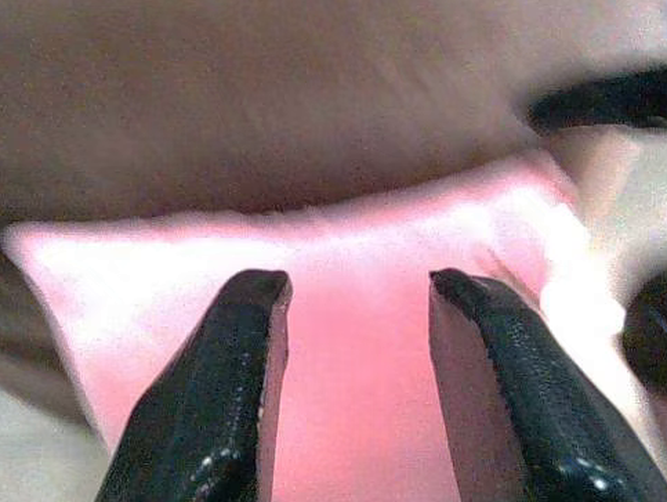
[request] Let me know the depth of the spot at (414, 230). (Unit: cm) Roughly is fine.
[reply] Roughly 28 centimeters
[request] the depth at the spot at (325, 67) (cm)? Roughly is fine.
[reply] Roughly 29 centimeters
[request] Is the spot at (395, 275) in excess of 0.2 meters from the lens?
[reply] Yes
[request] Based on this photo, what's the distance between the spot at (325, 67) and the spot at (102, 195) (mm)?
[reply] Roughly 132 millimeters
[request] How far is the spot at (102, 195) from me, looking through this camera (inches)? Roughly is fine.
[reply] Roughly 11 inches
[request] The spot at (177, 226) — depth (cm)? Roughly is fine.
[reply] Roughly 29 centimeters
